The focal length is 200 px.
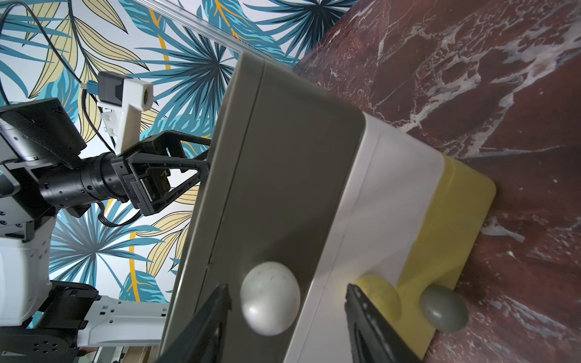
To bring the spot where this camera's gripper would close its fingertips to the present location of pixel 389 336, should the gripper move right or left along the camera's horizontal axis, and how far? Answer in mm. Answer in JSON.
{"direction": "right", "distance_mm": 32}

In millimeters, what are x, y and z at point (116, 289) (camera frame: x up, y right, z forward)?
(-343, -565, 678)

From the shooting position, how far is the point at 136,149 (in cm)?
26.6

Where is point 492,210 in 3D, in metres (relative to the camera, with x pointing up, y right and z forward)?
(-0.025, 0.171, 0.168)

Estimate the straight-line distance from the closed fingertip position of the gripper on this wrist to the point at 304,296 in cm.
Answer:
3.2

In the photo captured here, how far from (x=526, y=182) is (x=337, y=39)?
0.468 metres

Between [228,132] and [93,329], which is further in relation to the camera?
[93,329]

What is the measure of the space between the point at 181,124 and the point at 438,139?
747 mm

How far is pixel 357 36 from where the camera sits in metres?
0.414

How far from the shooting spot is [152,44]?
67.0 centimetres

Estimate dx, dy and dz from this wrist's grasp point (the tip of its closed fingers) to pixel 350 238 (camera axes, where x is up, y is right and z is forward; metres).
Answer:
(0.017, 0.038, 0.028)

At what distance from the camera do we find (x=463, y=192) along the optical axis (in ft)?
0.493

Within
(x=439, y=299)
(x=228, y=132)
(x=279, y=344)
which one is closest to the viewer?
(x=228, y=132)

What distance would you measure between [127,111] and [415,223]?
0.306m

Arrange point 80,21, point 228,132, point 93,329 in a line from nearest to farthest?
point 228,132
point 93,329
point 80,21

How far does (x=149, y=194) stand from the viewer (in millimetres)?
232

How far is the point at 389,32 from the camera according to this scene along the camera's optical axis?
0.330 metres

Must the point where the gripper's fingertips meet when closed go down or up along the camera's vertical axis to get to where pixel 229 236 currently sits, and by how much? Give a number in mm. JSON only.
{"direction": "up", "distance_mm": 24}

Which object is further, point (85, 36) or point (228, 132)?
point (85, 36)

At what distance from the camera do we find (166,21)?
26.72 inches

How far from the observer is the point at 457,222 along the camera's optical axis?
6.12 inches

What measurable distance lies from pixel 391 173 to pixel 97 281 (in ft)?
2.992

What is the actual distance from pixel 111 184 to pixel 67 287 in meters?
0.296

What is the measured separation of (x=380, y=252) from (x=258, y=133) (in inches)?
4.19

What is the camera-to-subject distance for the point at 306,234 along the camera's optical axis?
0.113m

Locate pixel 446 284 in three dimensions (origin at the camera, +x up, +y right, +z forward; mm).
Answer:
(-81, 132, 168)

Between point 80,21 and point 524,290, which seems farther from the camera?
point 80,21
